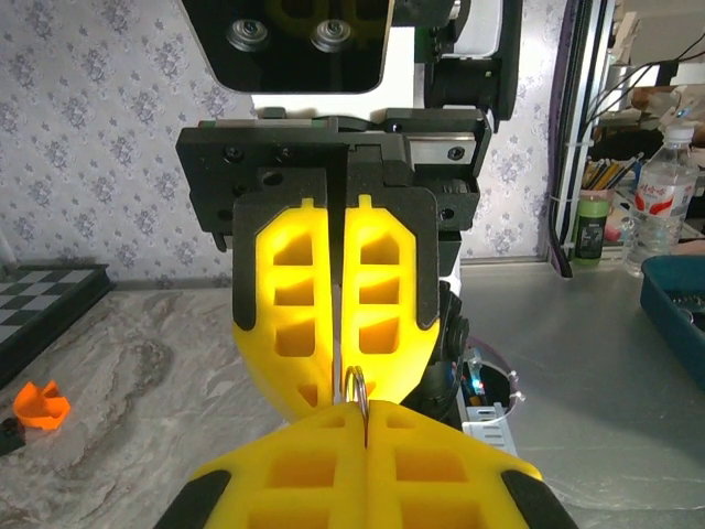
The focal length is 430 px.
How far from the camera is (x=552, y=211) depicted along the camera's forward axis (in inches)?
27.50

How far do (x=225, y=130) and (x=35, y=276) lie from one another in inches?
31.61

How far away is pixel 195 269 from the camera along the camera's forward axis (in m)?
0.82

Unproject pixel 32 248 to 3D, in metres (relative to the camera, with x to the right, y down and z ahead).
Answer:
(-0.617, -0.032, 0.810)

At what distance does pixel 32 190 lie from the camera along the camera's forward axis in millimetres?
753

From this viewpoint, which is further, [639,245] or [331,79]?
[639,245]

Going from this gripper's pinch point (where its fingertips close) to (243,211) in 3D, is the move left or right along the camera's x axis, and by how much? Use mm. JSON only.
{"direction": "left", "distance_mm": 32}

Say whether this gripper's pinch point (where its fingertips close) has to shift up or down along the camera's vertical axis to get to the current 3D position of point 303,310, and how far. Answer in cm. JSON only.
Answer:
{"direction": "up", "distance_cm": 2.3}

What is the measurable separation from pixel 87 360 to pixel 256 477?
650 mm

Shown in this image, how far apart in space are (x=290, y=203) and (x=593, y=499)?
1.357 feet

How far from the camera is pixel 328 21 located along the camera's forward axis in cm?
9.4

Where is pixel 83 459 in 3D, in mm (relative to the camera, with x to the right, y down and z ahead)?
(-291, 205, 453)

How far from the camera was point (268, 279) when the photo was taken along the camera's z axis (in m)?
0.11

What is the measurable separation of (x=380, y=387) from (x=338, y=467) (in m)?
0.04

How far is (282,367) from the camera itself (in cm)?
10.8

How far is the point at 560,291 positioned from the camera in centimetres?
66.8

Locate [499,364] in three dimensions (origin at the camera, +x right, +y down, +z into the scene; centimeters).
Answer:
(17.6, 12.3, 53.4)

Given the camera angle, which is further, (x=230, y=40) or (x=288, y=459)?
(x=230, y=40)

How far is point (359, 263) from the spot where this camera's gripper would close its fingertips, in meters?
0.04

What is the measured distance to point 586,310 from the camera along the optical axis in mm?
623

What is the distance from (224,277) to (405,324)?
761 millimetres

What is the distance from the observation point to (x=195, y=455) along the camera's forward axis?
448 mm

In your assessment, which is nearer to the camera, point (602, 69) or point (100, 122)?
point (602, 69)

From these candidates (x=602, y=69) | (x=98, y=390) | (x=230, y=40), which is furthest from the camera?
(x=602, y=69)

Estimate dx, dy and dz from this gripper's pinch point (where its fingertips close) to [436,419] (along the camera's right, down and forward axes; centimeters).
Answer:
(8.1, 12.6, 35.7)

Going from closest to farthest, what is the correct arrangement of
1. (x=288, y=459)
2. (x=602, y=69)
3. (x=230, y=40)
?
(x=288, y=459) < (x=230, y=40) < (x=602, y=69)
